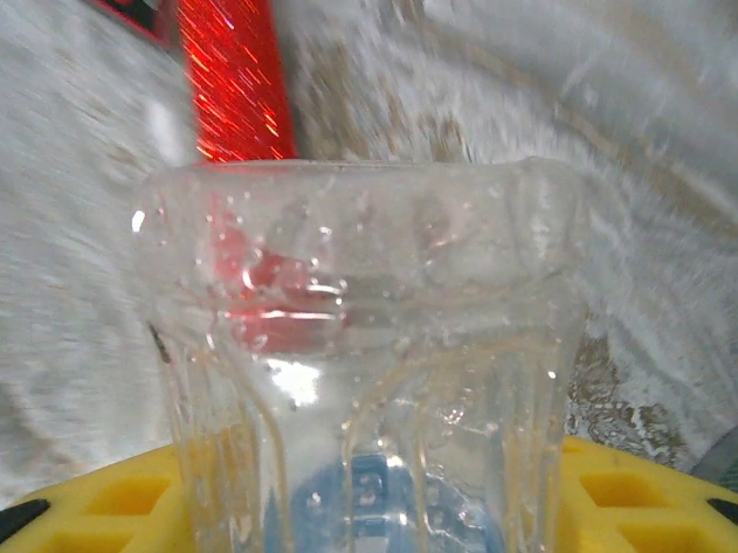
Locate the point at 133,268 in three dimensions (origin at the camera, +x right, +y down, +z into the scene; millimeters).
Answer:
(-112, -4, 218)

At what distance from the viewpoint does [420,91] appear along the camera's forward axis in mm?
217

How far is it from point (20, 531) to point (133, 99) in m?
0.216

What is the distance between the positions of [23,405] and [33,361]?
0.021m

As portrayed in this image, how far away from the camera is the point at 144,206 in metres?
0.218

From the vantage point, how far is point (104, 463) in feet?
0.697

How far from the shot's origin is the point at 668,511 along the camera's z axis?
6.0cm

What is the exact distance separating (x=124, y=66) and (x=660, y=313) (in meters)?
0.282

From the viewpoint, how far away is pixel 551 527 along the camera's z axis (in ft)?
0.229

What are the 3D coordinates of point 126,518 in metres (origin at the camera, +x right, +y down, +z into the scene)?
(-0.033, 0.033, 0.061)

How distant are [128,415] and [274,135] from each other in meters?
0.147

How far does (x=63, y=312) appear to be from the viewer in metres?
0.218

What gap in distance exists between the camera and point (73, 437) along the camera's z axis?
21.4 cm

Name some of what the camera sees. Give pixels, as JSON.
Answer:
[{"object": "bottle", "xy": [370, 347]}]

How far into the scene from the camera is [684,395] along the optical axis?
203 mm

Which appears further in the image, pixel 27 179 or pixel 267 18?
pixel 27 179
